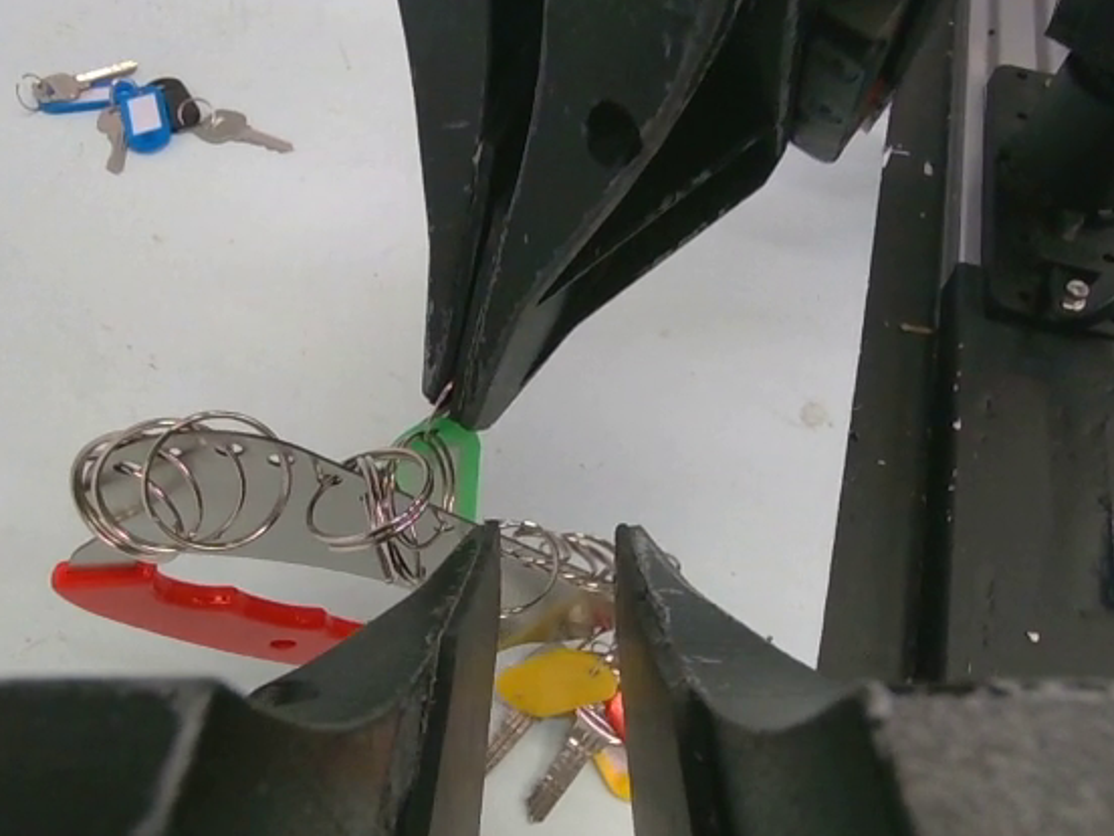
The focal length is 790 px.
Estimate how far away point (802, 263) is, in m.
0.378
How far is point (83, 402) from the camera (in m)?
0.317
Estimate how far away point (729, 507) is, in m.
0.307
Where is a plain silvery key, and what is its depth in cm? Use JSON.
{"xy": [223, 128], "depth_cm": 40.8}
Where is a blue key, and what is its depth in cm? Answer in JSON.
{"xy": [142, 103], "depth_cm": 40.6}
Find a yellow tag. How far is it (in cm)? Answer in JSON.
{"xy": [553, 683], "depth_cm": 25.1}
